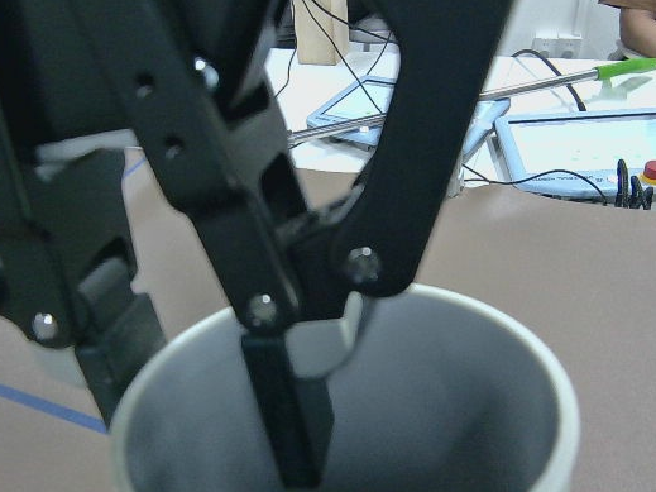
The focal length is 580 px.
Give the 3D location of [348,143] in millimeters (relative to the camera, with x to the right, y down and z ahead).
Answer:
(33, -170, 970)

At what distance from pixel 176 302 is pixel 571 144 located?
63.1 cm

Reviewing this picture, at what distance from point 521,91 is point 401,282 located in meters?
1.012

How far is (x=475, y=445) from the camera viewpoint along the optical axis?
0.158 metres

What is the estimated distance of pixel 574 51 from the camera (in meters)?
2.312

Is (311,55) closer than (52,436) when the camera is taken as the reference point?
No

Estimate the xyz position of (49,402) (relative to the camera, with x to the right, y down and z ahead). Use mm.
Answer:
(-228, 129, 471)

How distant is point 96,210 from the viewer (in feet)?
0.404

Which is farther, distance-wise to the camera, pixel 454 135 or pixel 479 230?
pixel 479 230

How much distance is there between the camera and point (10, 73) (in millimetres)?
96

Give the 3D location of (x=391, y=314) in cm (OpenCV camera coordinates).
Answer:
(1.8, 1.9, 16.4)

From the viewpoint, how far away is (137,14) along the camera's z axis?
81 mm

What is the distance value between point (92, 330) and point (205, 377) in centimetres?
3.2

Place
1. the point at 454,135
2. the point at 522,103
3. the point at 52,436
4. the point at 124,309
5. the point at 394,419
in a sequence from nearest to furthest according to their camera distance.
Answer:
1. the point at 454,135
2. the point at 124,309
3. the point at 394,419
4. the point at 52,436
5. the point at 522,103

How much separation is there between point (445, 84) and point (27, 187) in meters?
0.076

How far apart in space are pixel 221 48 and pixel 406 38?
29mm

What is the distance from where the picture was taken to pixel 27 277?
11.5 centimetres

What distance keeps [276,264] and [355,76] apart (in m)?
1.155

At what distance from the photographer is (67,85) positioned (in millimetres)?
96

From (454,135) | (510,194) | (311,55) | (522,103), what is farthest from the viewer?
(311,55)

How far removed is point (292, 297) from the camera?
0.104 meters

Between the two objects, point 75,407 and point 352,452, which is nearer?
point 352,452

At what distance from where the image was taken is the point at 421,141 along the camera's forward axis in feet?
0.274
